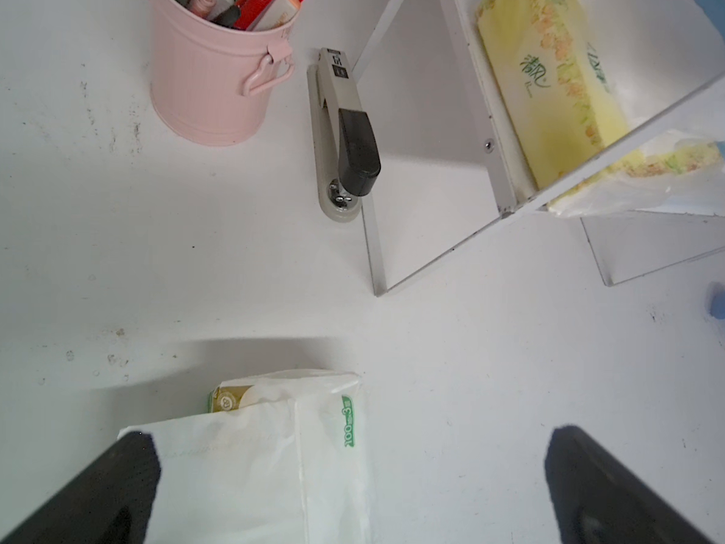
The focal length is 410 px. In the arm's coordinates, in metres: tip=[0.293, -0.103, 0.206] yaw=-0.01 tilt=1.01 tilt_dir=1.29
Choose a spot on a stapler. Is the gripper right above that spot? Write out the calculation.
Stapler: at (340, 125)
Spot straight below the gripper: (244, 447)
Gap right in the picture ≈ 0.048 m
Gap up in the picture ≈ 0.211 m
Picture right, in the arm's axes = (cos(yaw), sin(yaw)) = (cos(-0.01), sin(-0.01)) = (1.000, -0.010)
Picture up, in the arm's axes = (-sin(yaw), cos(yaw)) = (0.010, 1.000)
Move = gap right × picture right + gap up × picture up = 0.048 × (1.000, -0.010) + 0.211 × (0.010, 1.000) = (0.050, 0.211) m
Goal = tip + move = (0.293, -0.103) + (0.050, 0.211) = (0.343, 0.108) m
Length of the move = √(0.050² + 0.211²) = 0.217 m
Lined up (within 0.02 m)? 0.217 ≥ 0.02, so no
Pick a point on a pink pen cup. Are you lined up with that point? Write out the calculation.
Pink pen cup: at (214, 66)
Spot straight below the gripper: (244, 447)
Gap right in the picture ≈ -0.050 m
Gap up in the picture ≈ 0.200 m
Picture right, in the arm's axes = (cos(yaw), sin(yaw)) = (cos(-0.01), sin(-0.01)) = (1.000, -0.010)
Picture up, in the arm's axes = (-sin(yaw), cos(yaw)) = (0.010, 1.000)
Move = gap right × picture right + gap up × picture up = -0.050 × (1.000, -0.010) + 0.200 × (0.010, 1.000) = (-0.048, 0.201) m
Goal = tip + move = (0.293, -0.103) + (-0.048, 0.201) = (0.245, 0.098) m
Length of the move = √((-0.048)² + 0.201²) = 0.207 m
Lined up (within 0.02 m)? 0.207 ≥ 0.02, so no
